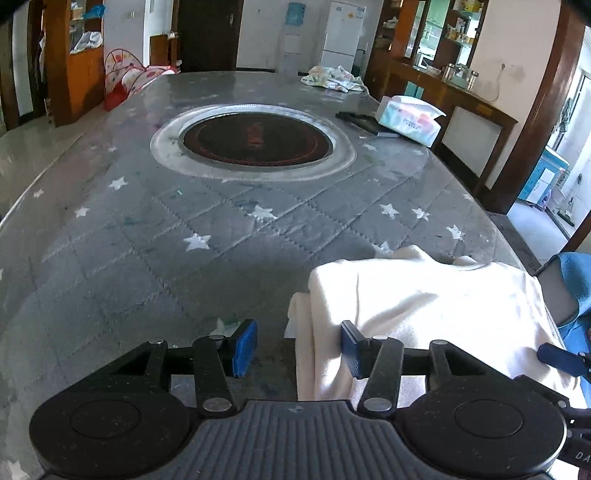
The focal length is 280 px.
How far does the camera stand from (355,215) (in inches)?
11.06

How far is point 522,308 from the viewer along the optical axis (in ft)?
0.656

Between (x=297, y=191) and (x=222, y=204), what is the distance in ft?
0.272

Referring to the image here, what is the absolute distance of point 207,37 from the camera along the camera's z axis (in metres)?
2.922

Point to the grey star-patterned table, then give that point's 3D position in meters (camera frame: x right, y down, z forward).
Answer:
(155, 251), at (-0.118, -0.006, 0.207)

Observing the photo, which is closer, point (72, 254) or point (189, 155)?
point (72, 254)

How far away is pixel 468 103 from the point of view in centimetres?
125.9

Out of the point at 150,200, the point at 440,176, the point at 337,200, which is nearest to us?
the point at 150,200

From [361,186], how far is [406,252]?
0.129m

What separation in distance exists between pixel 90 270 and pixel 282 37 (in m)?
4.300

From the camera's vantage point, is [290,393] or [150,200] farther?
[150,200]

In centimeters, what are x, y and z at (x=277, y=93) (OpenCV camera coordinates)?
(-5.1, -40.8, 58.6)

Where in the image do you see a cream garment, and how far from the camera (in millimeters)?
(425, 307), 175 millimeters

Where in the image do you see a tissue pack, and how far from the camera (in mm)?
(408, 120), 451 mm

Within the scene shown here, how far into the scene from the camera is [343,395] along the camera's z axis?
0.134m

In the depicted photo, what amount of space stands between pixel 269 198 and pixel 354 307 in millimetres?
159

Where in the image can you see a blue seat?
[576,273]

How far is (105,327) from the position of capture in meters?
0.154

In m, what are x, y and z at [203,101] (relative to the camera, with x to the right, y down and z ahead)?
(-0.200, -0.335, 0.490)

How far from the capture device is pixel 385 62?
3.020 meters

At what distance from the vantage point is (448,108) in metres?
1.942
